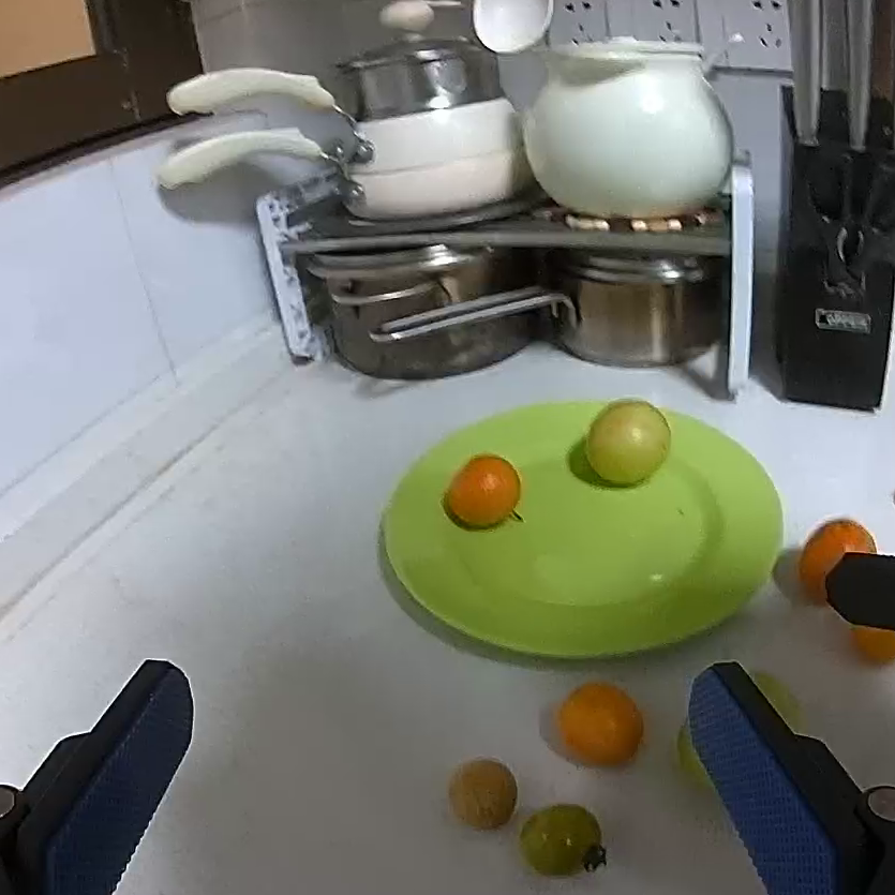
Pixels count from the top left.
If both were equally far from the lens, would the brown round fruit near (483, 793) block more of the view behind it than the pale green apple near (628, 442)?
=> no
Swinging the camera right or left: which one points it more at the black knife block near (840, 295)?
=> right
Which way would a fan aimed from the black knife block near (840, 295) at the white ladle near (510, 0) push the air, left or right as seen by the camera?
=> left
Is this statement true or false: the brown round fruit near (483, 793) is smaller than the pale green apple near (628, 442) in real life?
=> true
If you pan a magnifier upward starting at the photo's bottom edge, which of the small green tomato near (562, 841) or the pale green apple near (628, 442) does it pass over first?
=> the small green tomato
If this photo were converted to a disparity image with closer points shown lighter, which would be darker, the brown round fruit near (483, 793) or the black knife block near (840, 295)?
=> the black knife block
